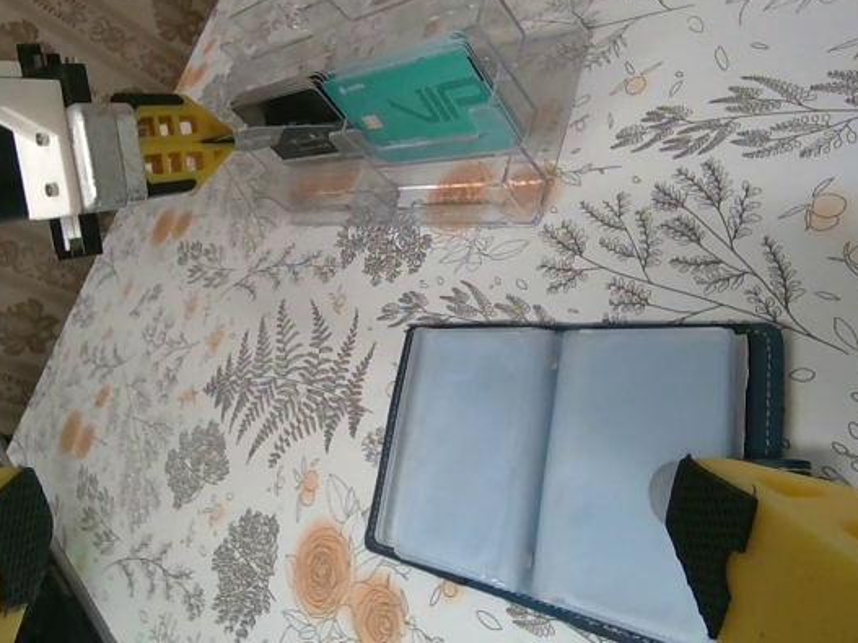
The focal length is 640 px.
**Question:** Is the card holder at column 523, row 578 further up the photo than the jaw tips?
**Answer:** no

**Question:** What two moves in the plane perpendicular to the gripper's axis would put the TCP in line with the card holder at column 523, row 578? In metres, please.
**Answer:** right by 0.059 m; down by 0.125 m

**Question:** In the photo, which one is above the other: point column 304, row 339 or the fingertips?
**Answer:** point column 304, row 339

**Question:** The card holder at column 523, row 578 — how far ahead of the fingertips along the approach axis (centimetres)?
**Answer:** 8.1 cm

